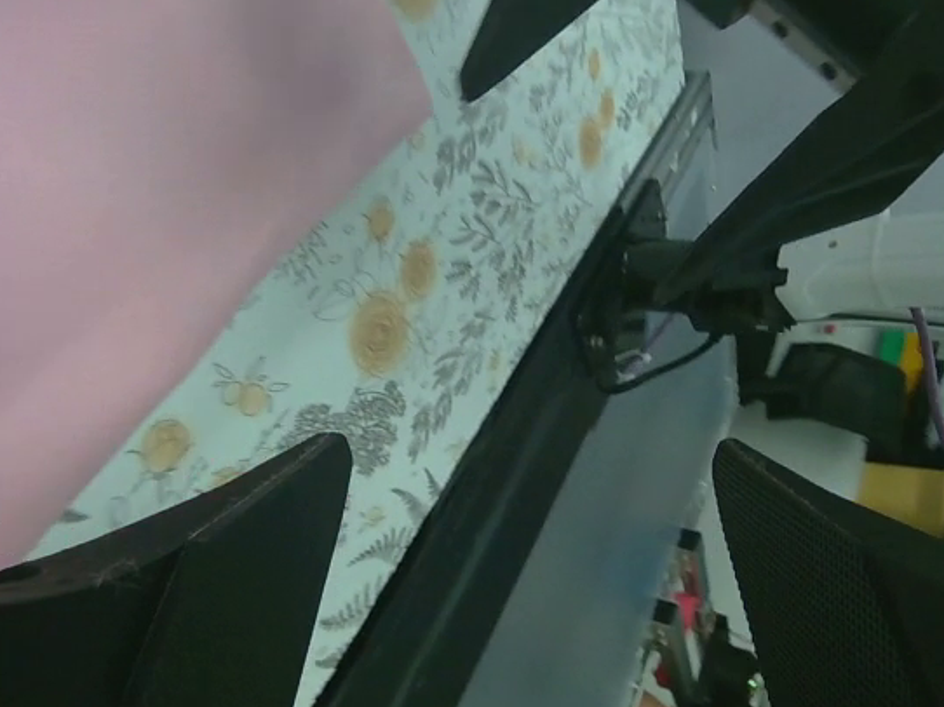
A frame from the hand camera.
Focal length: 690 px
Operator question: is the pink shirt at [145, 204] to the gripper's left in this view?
yes
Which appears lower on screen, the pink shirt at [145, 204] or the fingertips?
the fingertips
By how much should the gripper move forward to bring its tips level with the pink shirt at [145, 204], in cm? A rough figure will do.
10 centimetres
